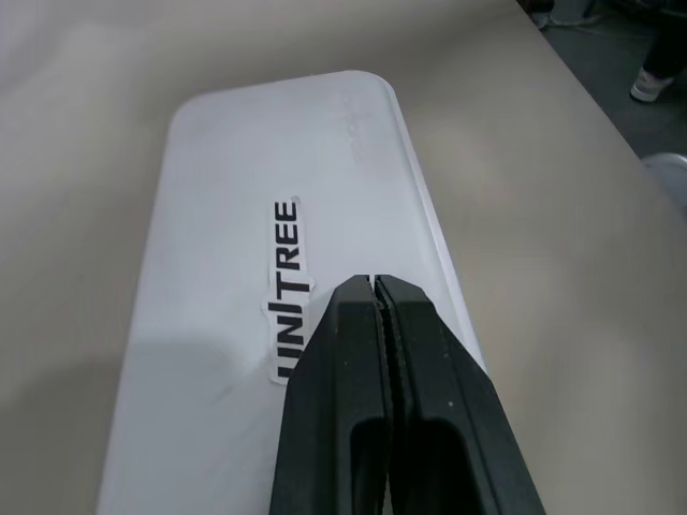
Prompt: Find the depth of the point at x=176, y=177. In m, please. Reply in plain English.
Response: From where the picture was taken, the point at x=176, y=177 is about 0.131 metres away.

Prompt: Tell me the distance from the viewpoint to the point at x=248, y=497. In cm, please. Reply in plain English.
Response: The point at x=248, y=497 sits 7.9 centimetres from the camera.

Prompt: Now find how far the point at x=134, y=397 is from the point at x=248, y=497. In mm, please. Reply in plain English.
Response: The straight-line distance between the point at x=248, y=497 and the point at x=134, y=397 is 35 millimetres.

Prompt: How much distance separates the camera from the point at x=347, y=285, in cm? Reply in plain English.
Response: Along the camera's viewing axis, the point at x=347, y=285 is 8.5 centimetres out.

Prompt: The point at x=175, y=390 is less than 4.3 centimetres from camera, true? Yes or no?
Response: no

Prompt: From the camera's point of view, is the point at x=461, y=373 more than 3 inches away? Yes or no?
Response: no

